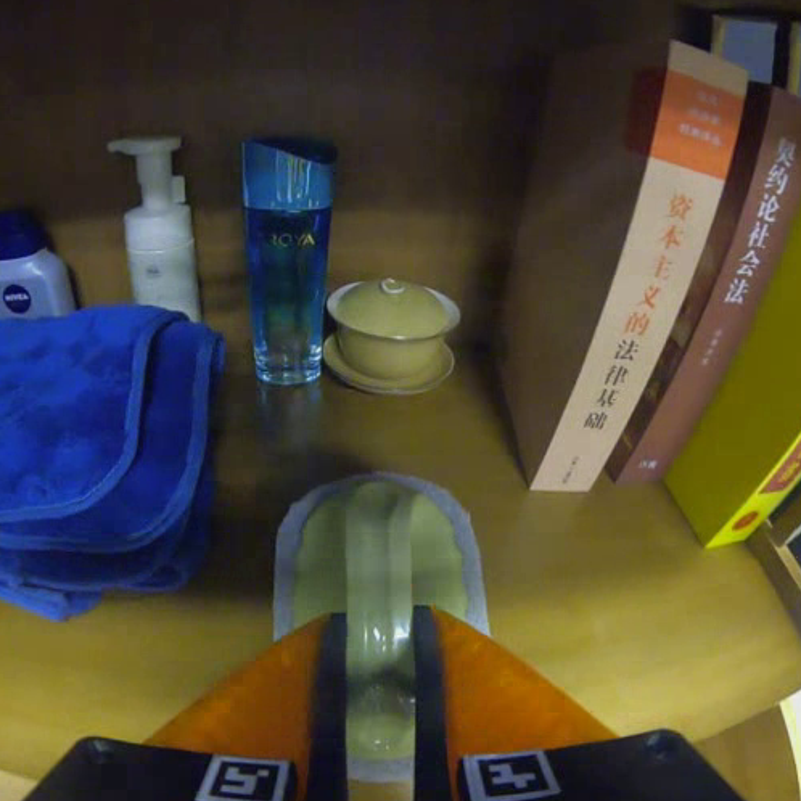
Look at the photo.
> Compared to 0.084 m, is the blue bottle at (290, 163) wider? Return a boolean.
false
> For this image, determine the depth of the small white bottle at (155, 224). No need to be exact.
0.28 m
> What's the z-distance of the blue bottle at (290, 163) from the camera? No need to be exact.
0.24 m
